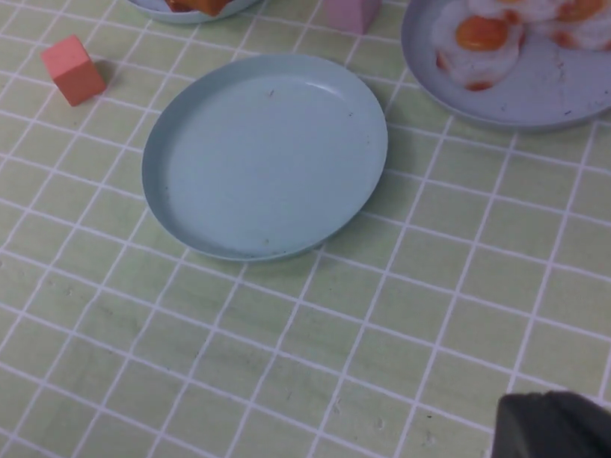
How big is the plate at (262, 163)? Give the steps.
Physical span ~ 18.7 cm
Opposite edges: (143, 158), (385, 158)
Span in pixels = 385 - 143 = 242 px
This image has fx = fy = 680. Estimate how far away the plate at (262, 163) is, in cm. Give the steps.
Distance from the camera = focal length * physical span / span in pixels = 680 * 18.7 / 242 = 52.5 cm
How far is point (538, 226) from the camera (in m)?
0.450
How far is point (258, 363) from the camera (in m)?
0.453
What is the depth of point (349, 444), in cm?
41.7
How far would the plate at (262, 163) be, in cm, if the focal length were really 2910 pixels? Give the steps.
Distance from the camera = focal length * physical span / span in pixels = 2910 * 18.7 / 242 = 224.9 cm
